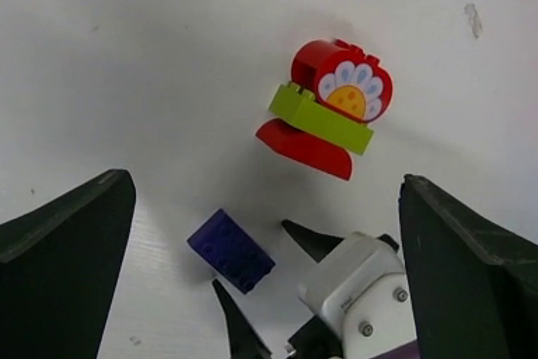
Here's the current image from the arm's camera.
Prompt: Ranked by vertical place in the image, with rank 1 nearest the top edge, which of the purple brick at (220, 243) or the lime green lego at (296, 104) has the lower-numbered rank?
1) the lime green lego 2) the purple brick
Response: 1)

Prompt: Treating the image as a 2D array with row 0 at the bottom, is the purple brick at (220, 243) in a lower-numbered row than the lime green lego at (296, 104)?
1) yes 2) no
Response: 1)

